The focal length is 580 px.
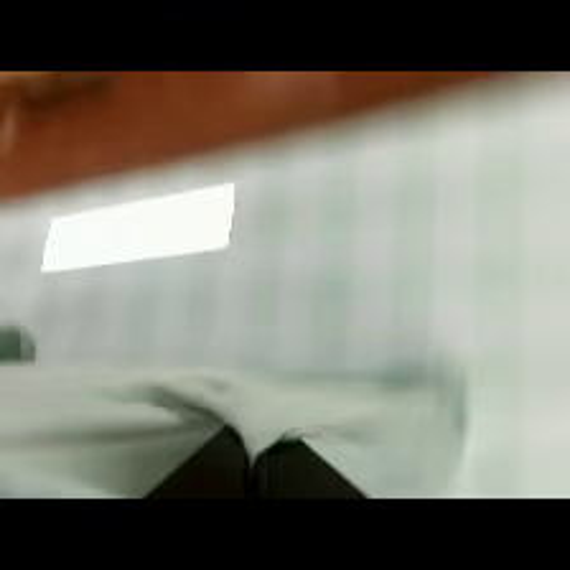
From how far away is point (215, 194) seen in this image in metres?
0.724

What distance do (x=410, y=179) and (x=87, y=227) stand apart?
0.426 meters

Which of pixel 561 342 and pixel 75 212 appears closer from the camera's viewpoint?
pixel 561 342

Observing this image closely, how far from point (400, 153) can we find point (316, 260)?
0.148 m

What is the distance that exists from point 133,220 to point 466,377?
1.494 ft

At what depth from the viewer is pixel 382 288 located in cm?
58.8

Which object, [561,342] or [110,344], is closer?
[561,342]

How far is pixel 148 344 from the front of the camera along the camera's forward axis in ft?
2.234

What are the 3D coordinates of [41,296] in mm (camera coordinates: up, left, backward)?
(28, 274, -779)

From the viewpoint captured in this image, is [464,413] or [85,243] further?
[85,243]

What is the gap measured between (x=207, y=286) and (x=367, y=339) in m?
0.202

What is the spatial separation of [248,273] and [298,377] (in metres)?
0.141

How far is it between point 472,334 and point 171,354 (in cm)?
32.0

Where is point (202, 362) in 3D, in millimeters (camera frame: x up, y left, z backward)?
(-50, 49, -643)

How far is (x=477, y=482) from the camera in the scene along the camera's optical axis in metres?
0.496

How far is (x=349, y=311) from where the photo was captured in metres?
0.594

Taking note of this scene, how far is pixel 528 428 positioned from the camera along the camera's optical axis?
0.499m

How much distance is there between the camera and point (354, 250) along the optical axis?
0.614 metres

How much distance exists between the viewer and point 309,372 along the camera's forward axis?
0.590 meters

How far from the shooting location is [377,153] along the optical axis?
64.6cm

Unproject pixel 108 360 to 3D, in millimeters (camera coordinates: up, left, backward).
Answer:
(-51, 165, -695)
